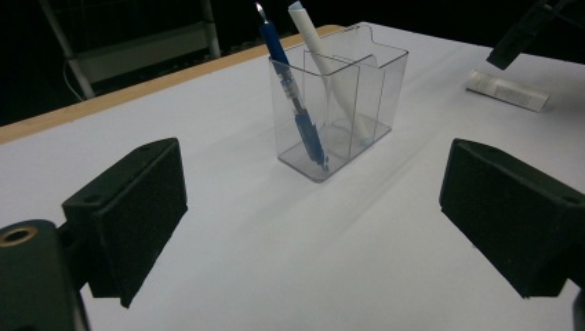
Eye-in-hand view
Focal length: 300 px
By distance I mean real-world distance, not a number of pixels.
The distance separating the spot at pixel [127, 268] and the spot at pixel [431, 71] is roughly 49.0cm.
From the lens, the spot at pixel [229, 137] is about 33.8cm away.
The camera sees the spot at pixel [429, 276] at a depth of 20.0cm.
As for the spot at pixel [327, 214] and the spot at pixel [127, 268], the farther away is the spot at pixel [327, 214].
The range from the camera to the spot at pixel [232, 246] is 22.5cm.
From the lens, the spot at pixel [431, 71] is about 45.5cm away.
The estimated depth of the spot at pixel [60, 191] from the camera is 27.8cm.
